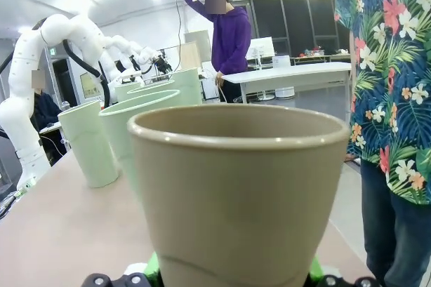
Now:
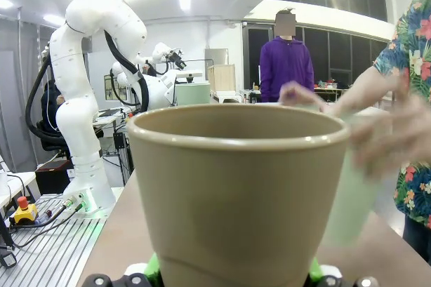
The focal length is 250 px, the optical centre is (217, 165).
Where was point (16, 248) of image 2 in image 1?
out of view
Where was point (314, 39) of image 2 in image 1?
[294, 9]
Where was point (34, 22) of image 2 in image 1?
[9, 37]
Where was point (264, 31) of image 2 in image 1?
[241, 8]
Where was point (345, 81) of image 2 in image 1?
[331, 47]
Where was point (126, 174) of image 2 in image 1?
hidden
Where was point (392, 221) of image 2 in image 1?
hidden
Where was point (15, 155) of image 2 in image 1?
[9, 166]
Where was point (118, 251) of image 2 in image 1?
[12, 221]
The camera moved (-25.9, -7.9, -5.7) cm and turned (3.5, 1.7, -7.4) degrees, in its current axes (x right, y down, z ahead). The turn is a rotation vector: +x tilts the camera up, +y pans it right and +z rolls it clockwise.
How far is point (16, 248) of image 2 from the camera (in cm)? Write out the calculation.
In image 1: out of view, so can't triangulate
Depth by eye ≈ 59.1 cm
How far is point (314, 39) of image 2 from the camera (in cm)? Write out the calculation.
In image 1: (294, 9)
Lens distortion: too large to triangulate
Depth by eye ≈ 550.1 cm
